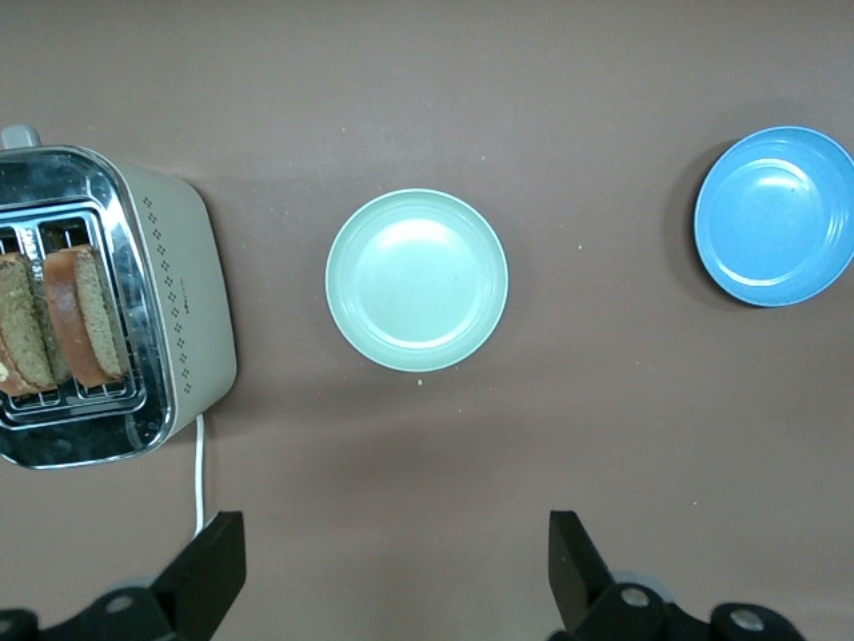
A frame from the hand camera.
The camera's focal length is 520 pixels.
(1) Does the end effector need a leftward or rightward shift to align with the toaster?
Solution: left
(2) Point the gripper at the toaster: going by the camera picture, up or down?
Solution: up
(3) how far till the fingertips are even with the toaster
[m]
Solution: 0.23 metres
